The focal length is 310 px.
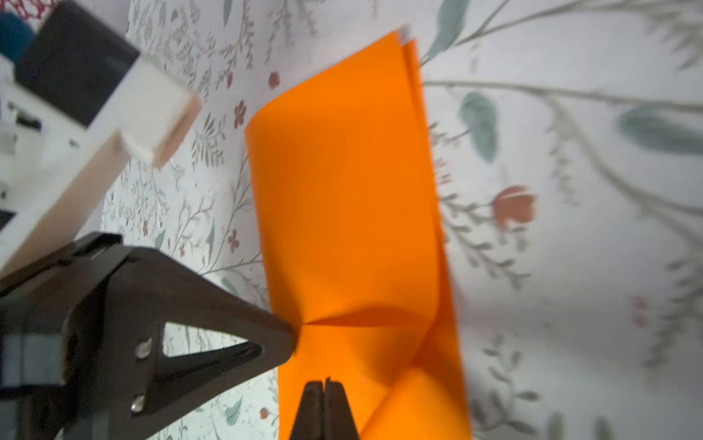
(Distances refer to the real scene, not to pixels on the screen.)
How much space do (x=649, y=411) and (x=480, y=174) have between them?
0.066 m

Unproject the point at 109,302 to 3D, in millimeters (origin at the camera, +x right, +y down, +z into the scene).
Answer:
(-81, 26, 95)

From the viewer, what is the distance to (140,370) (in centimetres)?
10.7

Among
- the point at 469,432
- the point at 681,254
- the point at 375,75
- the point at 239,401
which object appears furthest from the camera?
the point at 239,401

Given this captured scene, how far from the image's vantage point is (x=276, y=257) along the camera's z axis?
0.522 ft

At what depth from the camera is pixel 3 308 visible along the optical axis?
0.071 m

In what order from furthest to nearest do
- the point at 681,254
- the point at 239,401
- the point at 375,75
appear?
the point at 239,401 > the point at 375,75 > the point at 681,254

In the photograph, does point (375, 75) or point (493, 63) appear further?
point (375, 75)

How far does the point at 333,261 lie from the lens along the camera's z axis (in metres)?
0.134

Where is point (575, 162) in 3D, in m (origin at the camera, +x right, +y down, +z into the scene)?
(0.058, -0.014, 0.086)

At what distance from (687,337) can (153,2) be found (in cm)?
49.2

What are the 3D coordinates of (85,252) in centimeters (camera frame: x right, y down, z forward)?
(-11.7, 1.3, 12.4)

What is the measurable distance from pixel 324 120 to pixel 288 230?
0.053 meters

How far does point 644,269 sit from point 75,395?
0.549 ft

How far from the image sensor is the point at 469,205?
10.2 cm

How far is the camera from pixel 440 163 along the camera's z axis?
10.9 centimetres

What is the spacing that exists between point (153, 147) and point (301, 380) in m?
0.114

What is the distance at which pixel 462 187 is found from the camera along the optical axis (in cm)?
10.4

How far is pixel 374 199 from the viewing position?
12.4 cm

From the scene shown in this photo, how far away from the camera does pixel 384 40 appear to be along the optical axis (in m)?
0.126

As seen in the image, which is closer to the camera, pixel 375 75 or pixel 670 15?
pixel 670 15

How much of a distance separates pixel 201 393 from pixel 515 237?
0.132 metres

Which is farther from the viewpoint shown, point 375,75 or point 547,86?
point 375,75
